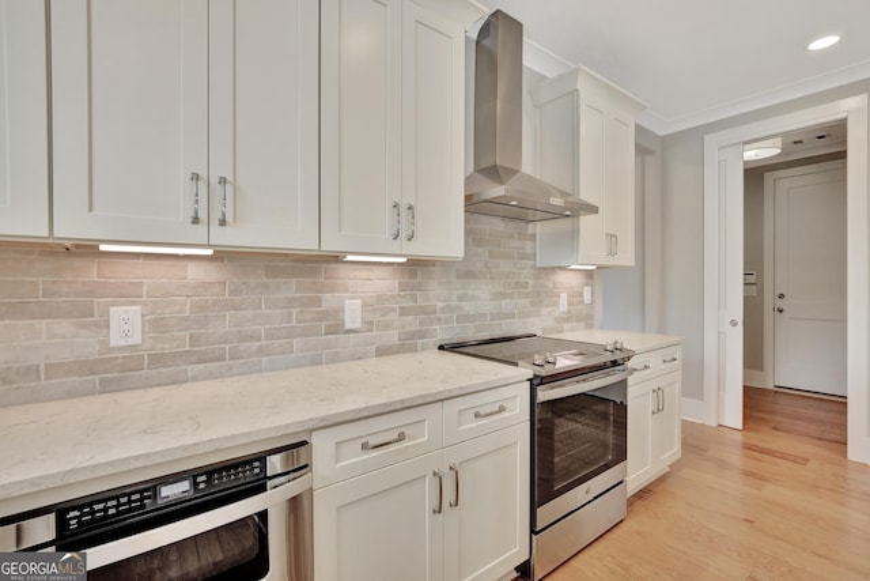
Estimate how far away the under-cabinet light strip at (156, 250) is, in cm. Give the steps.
Edges: (98, 247), (213, 252)
Physical size ≈ 35.2 cm
Size in the image = sqrt((213 - 98)^2 + (252 - 247)^2) = 115 px
Focal length ≈ 410 px
Depth = focal length * physical size / size in the image = 410 * 35.2 / 115 = 125.5 cm
